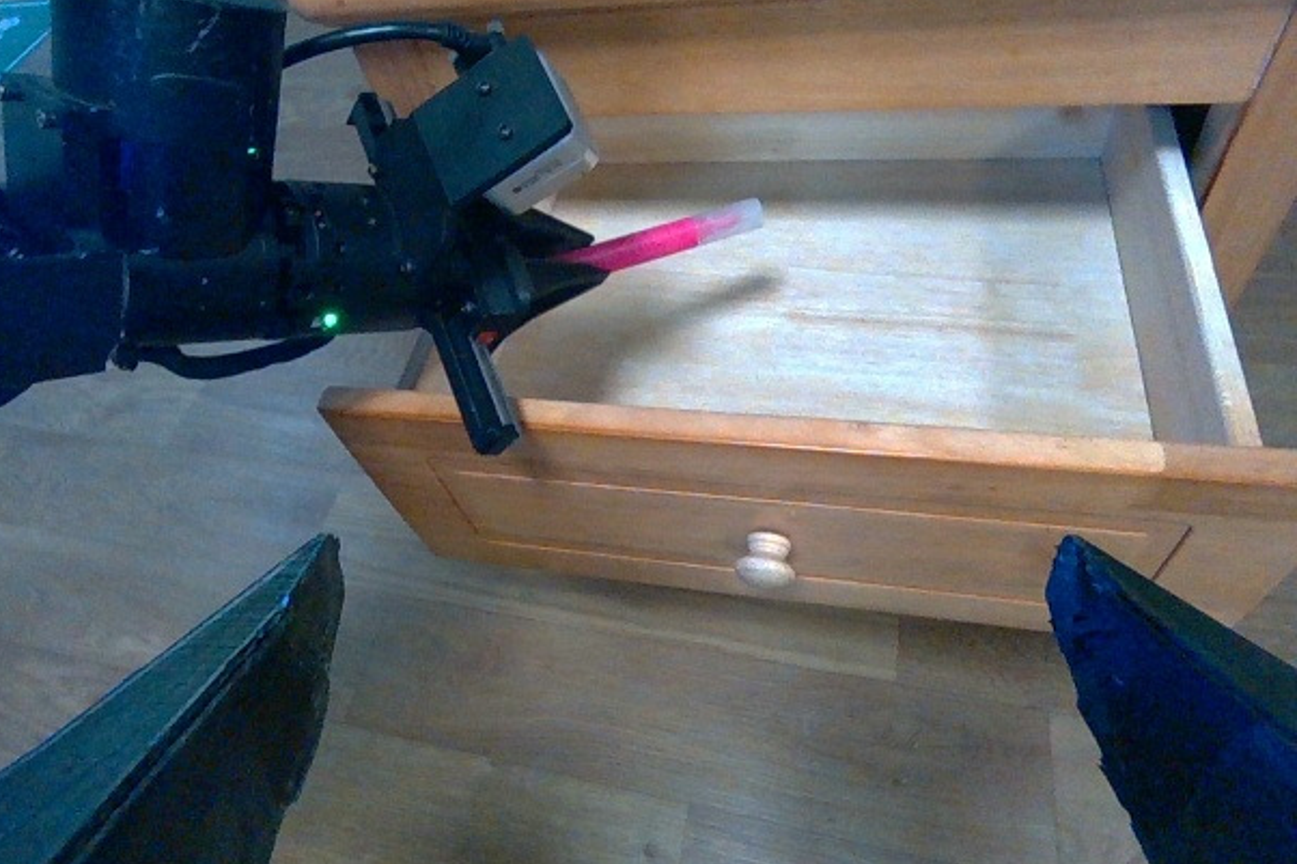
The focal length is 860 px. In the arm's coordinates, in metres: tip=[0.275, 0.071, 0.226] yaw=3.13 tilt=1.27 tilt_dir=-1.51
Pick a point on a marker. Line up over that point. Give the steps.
Marker: at (673, 238)
Going straight down, the gripper lands: below the picture
Offset right in the picture ≈ -0.016 m
Offset up in the picture ≈ 0.275 m
Picture right, in the arm's axes = (cos(yaw), sin(yaw)) = (cos(3.13), sin(3.13)) = (-1.000, 0.012)
Picture up, in the arm's axes = (-sin(yaw), cos(yaw)) = (-0.012, -1.000)
Move = offset right × picture right + offset up × picture up = -0.016 × (-1.000, 0.012) + 0.275 × (-0.012, -1.000) = (0.013, -0.275) m
Target = tip + move = (0.275, 0.071) + (0.013, -0.275) = (0.288, -0.204) m
Length of the move = √(0.013² + (-0.275)²) = 0.275 m
Lined up before the move (within 0.02 m)? 0.275 ≥ 0.02, so no
